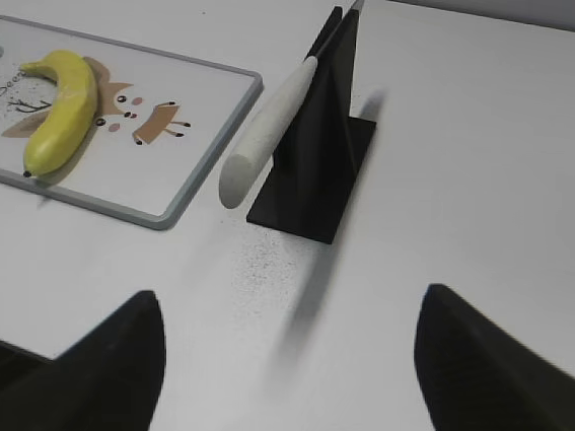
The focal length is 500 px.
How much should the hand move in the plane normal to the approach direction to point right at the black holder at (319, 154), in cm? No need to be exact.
3 to the right; 4 down

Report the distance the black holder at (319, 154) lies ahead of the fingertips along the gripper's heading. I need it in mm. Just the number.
297

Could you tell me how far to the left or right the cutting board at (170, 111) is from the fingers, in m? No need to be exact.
0.12 to the left

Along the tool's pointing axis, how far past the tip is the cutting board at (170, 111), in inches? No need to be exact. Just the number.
16

